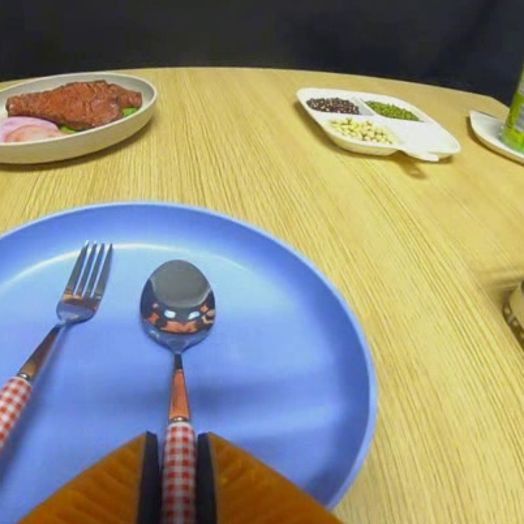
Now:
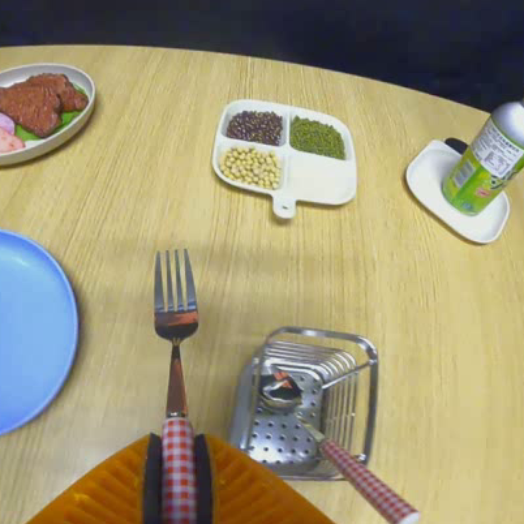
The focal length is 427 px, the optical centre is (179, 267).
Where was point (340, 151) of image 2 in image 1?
[417, 118]
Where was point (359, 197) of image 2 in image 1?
[460, 149]
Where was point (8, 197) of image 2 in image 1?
[83, 190]
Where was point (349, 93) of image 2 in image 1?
[375, 84]
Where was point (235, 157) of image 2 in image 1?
[340, 127]
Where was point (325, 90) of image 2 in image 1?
[356, 83]
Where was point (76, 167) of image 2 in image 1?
[163, 154]
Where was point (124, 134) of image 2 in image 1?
[201, 126]
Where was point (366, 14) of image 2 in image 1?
[356, 22]
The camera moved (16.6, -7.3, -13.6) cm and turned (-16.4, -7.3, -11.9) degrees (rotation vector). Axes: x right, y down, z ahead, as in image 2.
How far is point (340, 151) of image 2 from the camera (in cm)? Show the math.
Match in image 1: (417, 118)
Lens distortion: too large to triangulate
Depth by eye: about 41.9 cm
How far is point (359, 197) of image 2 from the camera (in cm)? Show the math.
Match in image 1: (460, 149)
Lens distortion: too large to triangulate
Depth by eye: about 40.5 cm
